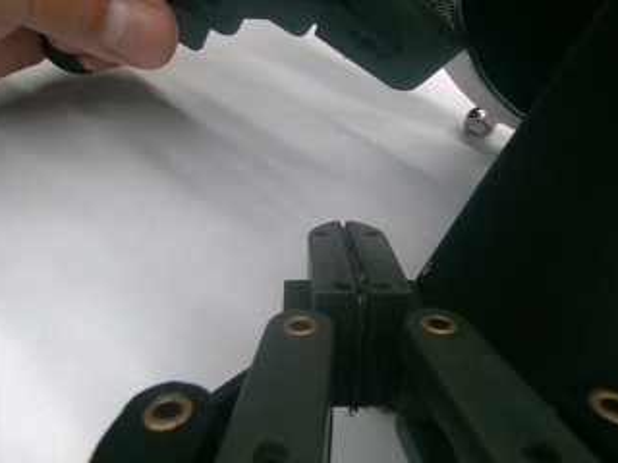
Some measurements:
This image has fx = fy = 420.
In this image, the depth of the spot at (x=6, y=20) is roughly 11.5 cm.
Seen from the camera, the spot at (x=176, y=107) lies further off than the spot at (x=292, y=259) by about 4.2 cm.
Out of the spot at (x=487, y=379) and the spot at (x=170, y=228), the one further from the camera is the spot at (x=170, y=228).
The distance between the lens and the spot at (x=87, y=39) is 10.3 cm.
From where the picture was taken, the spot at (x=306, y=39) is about 21.0 cm away.
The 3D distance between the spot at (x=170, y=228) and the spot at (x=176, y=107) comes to 6.4 cm.
